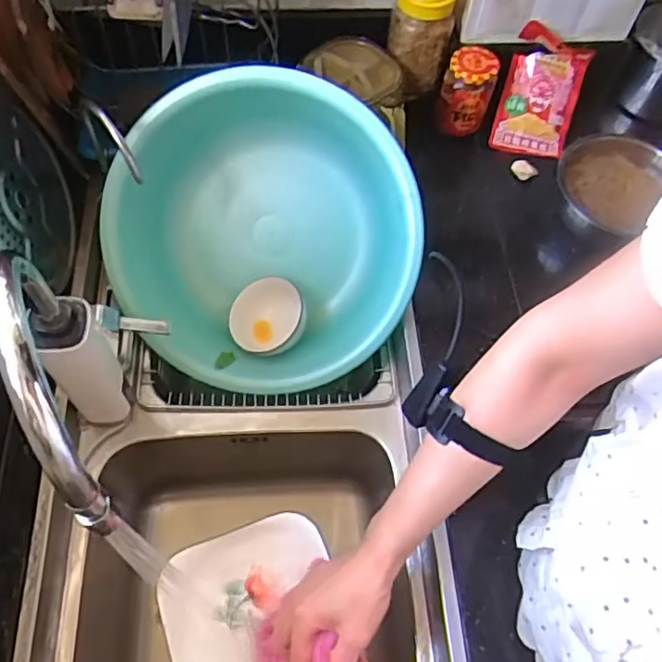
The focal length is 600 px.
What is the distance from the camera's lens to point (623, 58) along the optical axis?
0.872 meters

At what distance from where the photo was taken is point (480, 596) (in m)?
0.605

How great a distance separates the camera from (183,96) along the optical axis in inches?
26.89

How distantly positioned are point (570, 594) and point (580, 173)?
58.4cm

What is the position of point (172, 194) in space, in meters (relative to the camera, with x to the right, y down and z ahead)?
(-0.207, -0.178, 0.780)

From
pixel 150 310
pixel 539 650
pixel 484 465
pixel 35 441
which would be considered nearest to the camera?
pixel 35 441

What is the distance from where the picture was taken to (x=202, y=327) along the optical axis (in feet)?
2.770

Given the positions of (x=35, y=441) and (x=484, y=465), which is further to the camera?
(x=484, y=465)

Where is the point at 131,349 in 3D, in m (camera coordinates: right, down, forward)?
(-0.252, 0.023, 0.757)

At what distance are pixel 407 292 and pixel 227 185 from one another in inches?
11.48

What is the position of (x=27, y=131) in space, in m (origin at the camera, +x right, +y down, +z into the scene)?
(-0.352, -0.231, 0.693)

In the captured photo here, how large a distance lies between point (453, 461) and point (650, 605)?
17.4 cm

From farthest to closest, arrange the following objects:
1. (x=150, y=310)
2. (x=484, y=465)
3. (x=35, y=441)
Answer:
(x=150, y=310)
(x=484, y=465)
(x=35, y=441)

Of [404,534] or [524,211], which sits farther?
[524,211]

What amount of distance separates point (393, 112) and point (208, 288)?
352mm

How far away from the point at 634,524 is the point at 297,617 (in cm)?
29.2

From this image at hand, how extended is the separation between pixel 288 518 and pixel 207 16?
0.565m

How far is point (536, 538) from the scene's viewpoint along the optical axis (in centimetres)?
55.1

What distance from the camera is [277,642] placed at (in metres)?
0.556

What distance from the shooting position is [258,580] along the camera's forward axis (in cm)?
62.3

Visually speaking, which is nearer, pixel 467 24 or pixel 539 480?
pixel 539 480

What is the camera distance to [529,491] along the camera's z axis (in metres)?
0.630

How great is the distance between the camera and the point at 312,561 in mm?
619
